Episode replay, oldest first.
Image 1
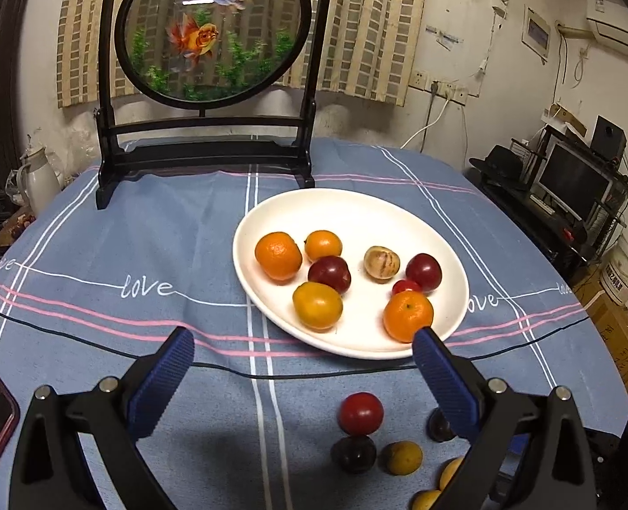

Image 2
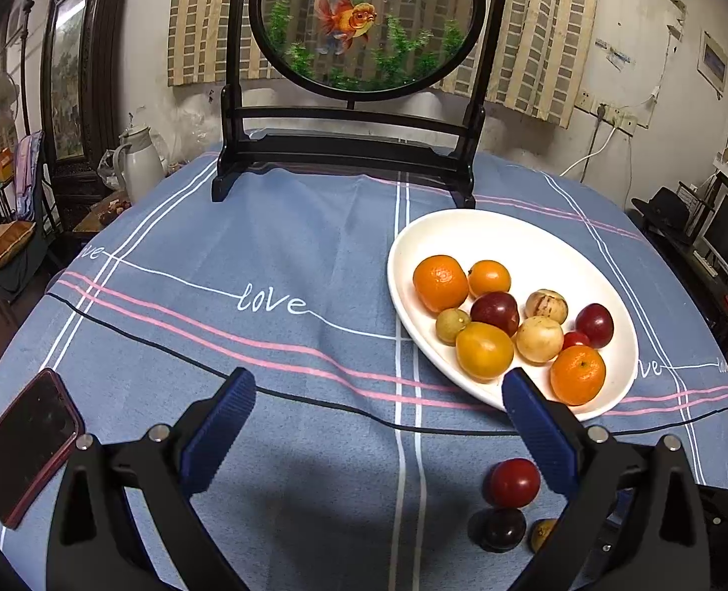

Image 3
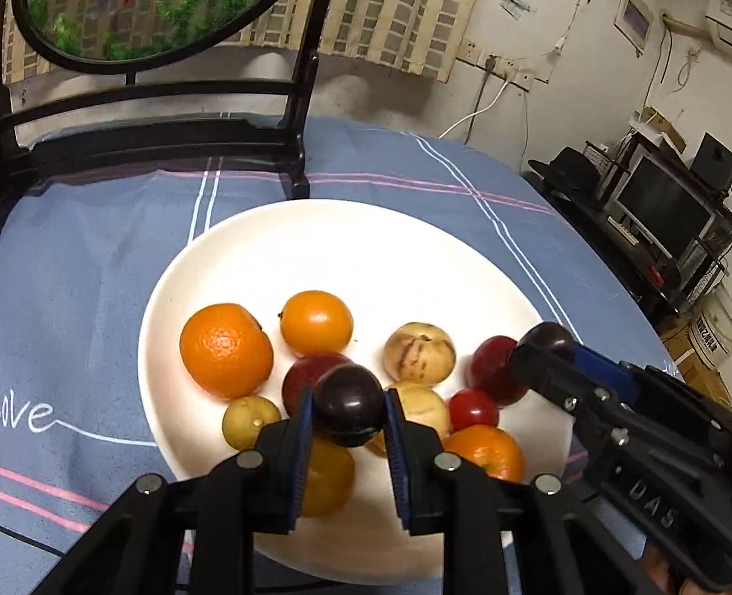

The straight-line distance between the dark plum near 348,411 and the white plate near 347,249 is 17 centimetres.
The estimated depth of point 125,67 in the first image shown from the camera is 26 centimetres.
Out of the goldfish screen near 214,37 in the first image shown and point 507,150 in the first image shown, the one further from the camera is point 507,150 in the first image shown.
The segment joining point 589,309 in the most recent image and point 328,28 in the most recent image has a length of 83 centimetres.
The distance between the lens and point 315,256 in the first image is 27 centimetres.
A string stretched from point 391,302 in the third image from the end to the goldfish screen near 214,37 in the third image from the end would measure 42 centimetres.
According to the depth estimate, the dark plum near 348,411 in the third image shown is 10 centimetres from the camera.
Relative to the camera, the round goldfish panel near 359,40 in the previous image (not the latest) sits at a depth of 29 centimetres.
